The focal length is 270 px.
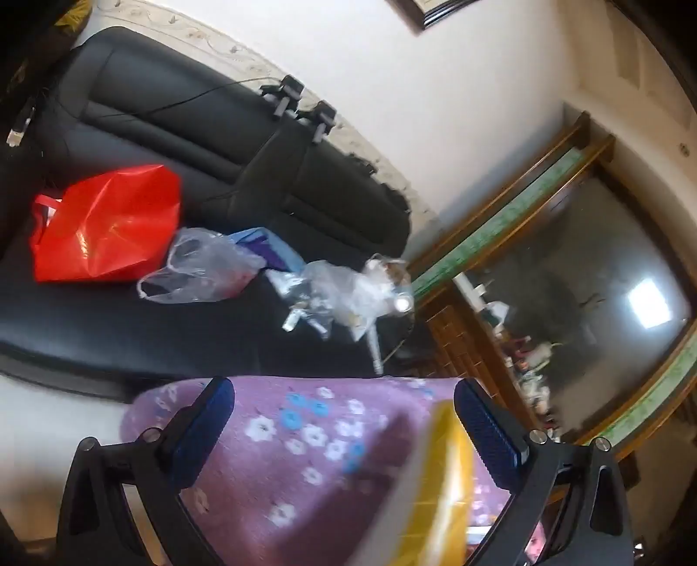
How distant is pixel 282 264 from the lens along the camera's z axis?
886 mm

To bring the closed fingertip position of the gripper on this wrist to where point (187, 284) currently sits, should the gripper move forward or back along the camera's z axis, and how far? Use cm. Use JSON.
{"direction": "forward", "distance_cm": 38.5}

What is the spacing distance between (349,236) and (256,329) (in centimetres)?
65.8

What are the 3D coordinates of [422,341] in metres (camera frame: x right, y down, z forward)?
(0.408, 0.219, 1.353)

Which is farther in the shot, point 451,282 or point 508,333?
point 451,282

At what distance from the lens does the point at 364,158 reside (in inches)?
46.95

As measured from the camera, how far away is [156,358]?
395 millimetres

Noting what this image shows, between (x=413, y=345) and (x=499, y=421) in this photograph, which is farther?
(x=413, y=345)

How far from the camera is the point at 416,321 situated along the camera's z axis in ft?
4.810

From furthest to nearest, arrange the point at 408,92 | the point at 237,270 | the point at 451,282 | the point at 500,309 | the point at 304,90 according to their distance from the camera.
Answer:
the point at 451,282
the point at 500,309
the point at 408,92
the point at 304,90
the point at 237,270

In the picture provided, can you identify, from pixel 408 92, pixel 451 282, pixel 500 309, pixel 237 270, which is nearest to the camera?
pixel 237 270

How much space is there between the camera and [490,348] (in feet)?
4.121

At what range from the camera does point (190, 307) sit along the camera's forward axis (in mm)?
526

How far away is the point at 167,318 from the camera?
1.497ft

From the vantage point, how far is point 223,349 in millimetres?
548

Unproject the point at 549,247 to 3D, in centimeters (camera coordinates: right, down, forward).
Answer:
(131.8, -33.3, 132.0)

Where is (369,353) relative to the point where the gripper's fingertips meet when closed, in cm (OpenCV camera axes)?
(10.1, 18.5, 95.0)

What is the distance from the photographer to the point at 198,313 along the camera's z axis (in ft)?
1.772

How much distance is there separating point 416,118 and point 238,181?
945 mm

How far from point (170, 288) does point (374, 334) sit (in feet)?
2.887

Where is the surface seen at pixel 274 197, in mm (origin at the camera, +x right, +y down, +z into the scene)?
(-243, -358, 861)

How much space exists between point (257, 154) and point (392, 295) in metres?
0.776

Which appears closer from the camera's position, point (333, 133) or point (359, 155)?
point (333, 133)

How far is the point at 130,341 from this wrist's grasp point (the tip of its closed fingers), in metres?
0.446

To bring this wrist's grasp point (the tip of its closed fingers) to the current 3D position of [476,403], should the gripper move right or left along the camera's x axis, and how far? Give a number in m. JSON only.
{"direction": "right", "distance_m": 0.050}

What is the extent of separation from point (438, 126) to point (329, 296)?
1.111 m

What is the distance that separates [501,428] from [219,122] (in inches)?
35.10
